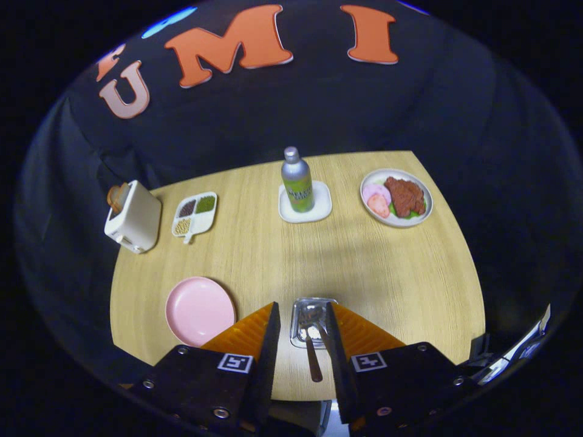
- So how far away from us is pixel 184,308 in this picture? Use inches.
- about 15.3 inches
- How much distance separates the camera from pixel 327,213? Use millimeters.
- about 478 millimeters
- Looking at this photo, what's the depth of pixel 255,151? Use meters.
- about 0.710 meters
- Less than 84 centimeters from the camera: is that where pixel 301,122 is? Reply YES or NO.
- YES
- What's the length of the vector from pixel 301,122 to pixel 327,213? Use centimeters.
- about 37.8 centimeters
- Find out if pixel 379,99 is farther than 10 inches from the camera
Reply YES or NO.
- YES
